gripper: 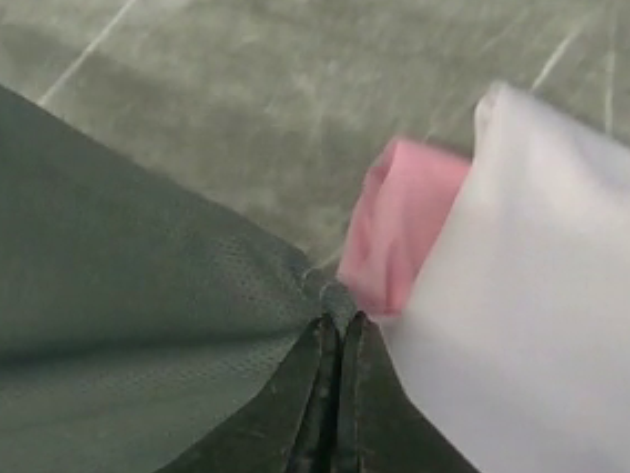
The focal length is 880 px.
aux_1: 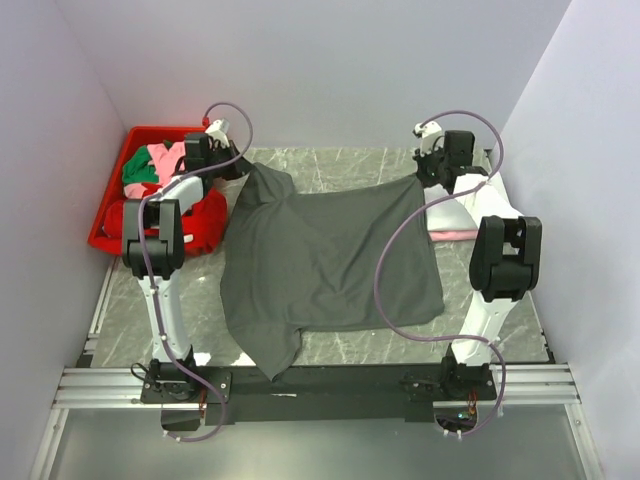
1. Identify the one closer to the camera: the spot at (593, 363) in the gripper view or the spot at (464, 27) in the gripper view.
The spot at (593, 363) in the gripper view
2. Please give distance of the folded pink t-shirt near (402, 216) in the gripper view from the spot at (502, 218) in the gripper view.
2.9 cm
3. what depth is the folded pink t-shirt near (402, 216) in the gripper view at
25.0 cm
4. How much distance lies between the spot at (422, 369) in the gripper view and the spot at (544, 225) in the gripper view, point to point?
5.4 cm
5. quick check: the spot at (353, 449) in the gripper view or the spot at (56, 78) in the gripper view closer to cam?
The spot at (353, 449) in the gripper view
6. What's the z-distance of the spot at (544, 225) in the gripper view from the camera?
24.0 cm
